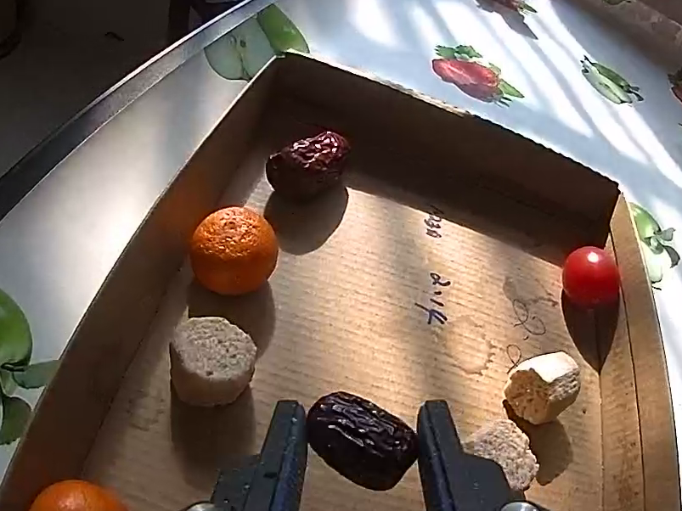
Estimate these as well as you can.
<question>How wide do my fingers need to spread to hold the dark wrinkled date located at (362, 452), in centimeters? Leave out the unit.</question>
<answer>1.8</answer>
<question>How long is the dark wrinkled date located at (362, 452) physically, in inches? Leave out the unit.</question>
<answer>1.0</answer>
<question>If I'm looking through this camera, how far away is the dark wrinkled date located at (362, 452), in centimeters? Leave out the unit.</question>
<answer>11.0</answer>
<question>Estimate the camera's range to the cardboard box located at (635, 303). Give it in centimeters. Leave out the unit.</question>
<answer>22.3</answer>
